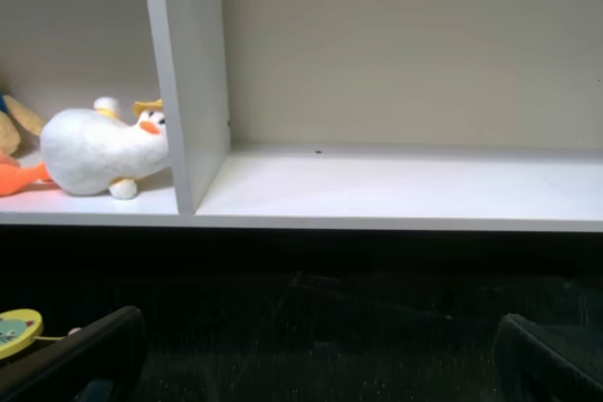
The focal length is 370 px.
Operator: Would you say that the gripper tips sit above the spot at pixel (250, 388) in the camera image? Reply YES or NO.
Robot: YES
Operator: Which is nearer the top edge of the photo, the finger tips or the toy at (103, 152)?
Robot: the toy at (103, 152)
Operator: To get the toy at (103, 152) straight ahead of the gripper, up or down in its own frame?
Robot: down
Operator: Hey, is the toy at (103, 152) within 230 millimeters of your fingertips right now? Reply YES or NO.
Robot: NO
